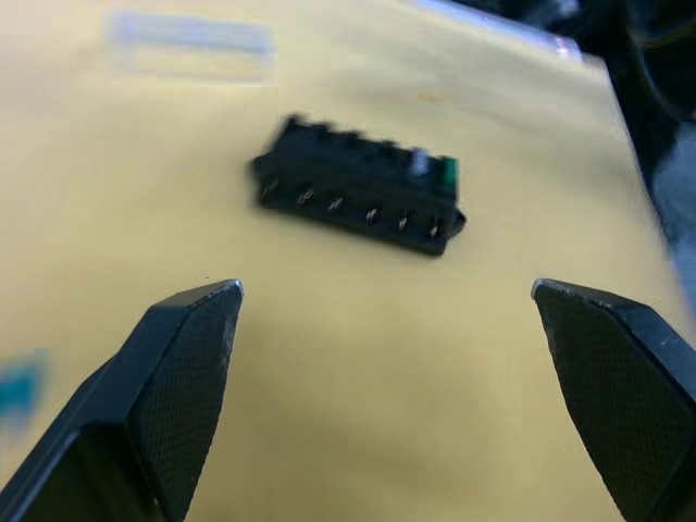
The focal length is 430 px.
Query: How much more distant than pixel [592, 331] is pixel [639, 204] in m?
Result: about 0.196 metres
Query: In this picture, how far from the camera is pixel [154, 474] in m?
Result: about 0.060 metres
Query: Next: depth of pixel [335, 191] minus depth of pixel [176, 387]. Measure in m.
Result: about 0.124 metres
Query: Guess how far pixel [648, 352] is from the lens. Measure in m.
Result: about 0.065 metres
Query: what is distance of pixel [672, 336] to the camera
Measure in m.
Result: about 0.067 metres
